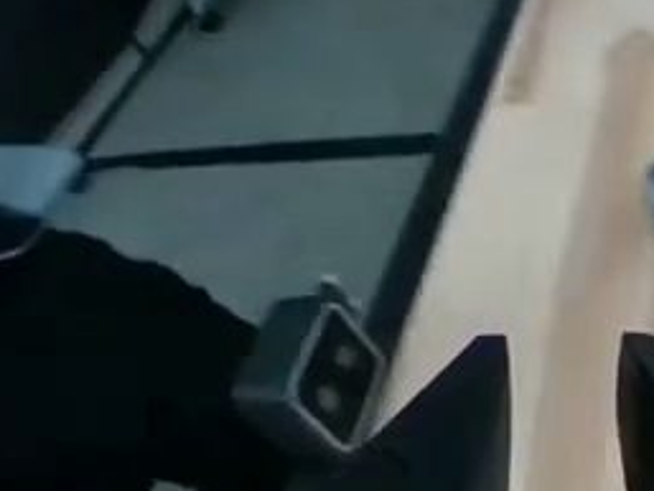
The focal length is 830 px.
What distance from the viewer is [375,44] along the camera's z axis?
215.7 centimetres

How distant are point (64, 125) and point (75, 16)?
32.3 centimetres

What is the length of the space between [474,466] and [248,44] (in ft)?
8.064

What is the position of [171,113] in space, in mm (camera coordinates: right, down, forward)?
(-399, -356, 2351)

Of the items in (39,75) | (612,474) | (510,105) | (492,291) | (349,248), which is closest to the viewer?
(612,474)

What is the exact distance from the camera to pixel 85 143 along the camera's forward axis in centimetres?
242.8

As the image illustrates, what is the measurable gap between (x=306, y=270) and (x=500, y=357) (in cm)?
159.7

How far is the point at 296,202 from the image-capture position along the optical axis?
1.849 m

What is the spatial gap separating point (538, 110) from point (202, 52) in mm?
2219

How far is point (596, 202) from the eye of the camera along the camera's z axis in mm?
348

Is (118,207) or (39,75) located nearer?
(118,207)

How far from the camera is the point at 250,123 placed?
2.150 metres

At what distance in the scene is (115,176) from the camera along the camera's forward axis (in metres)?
2.254

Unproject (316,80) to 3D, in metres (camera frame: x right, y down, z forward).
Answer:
(-0.016, -0.421, 2.157)

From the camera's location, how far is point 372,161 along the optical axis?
1828 mm

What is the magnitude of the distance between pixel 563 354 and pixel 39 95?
2.377 m

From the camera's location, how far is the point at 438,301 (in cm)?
35.3

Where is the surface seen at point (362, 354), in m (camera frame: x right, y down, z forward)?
(0.015, 0.041, 0.318)

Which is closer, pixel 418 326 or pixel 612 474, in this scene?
pixel 612 474

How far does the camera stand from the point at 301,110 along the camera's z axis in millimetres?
2088

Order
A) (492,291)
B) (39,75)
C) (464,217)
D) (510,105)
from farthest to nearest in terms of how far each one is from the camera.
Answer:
1. (39,75)
2. (510,105)
3. (464,217)
4. (492,291)

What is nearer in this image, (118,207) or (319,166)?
(319,166)

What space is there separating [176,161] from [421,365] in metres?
1.906
